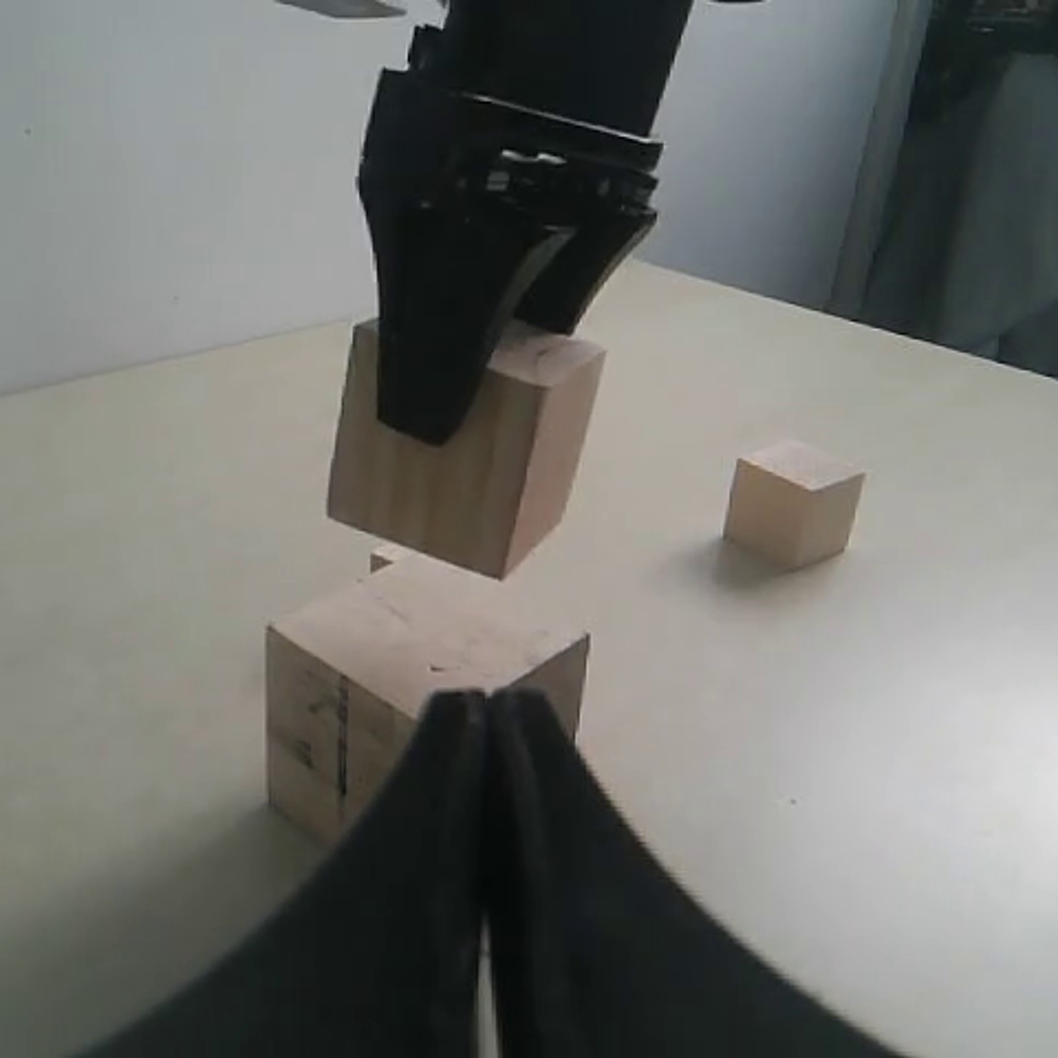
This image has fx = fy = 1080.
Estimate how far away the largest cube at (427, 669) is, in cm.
38.5
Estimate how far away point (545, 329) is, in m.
0.320
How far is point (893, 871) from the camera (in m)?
0.395
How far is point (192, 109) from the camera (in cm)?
73.7
